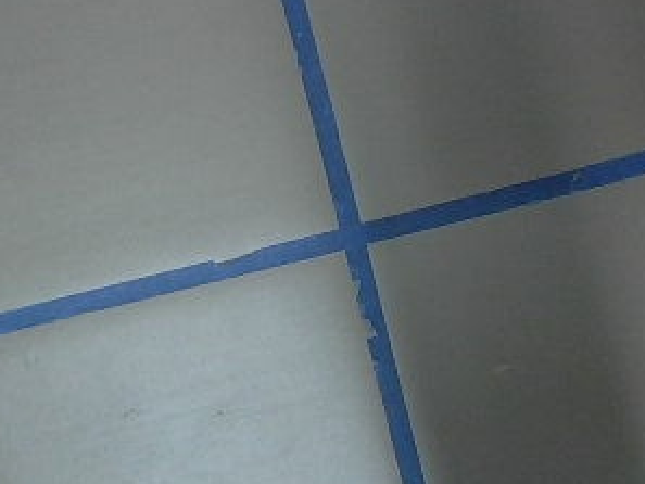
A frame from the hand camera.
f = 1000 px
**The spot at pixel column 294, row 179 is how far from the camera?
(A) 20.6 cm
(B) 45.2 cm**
(B)

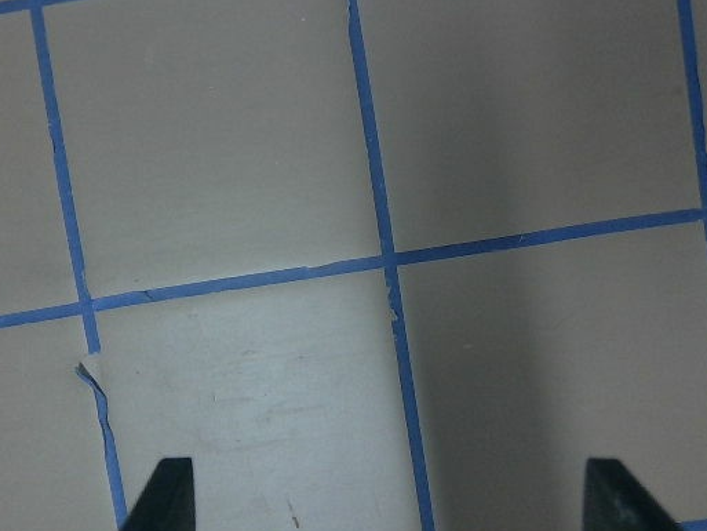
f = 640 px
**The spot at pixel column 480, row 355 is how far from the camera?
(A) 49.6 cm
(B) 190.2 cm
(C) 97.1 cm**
(A)

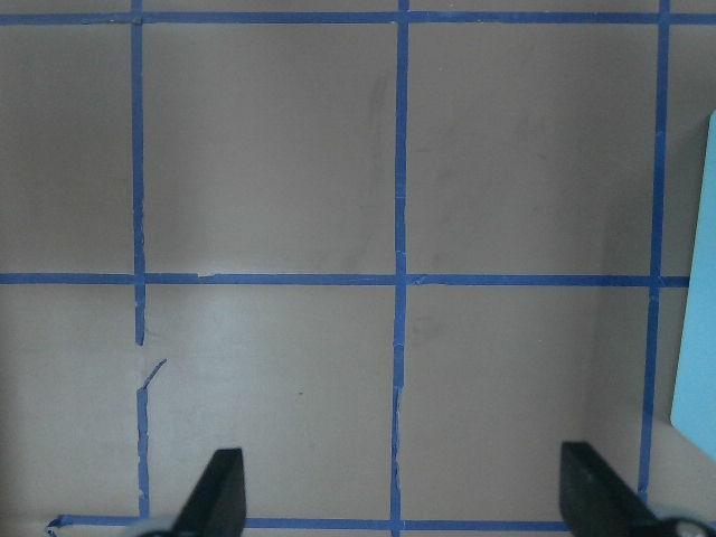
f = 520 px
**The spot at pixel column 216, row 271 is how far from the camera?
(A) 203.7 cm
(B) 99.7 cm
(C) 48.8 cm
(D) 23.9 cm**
(C)

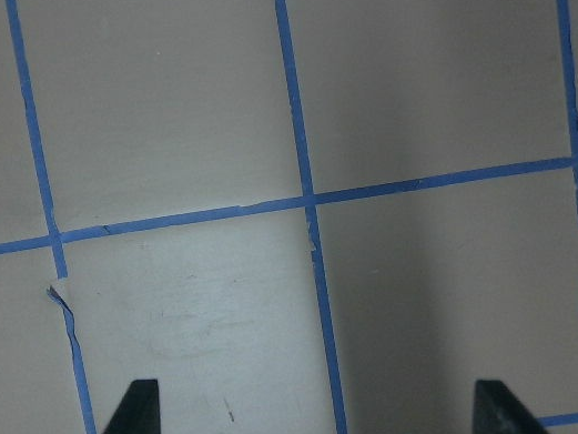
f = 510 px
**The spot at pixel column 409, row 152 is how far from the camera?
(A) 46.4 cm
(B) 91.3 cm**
(A)

